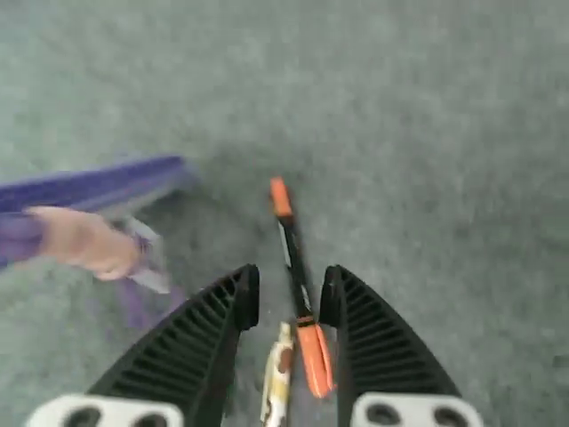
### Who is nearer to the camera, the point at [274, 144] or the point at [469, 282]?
The point at [469, 282]

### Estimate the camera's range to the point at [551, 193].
Approximately 0.251 m

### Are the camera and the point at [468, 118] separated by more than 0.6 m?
No

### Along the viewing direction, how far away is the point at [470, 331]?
Approximately 0.237 m

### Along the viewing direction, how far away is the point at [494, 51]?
Approximately 0.284 m

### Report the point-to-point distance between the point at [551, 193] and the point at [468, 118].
Approximately 0.070 m

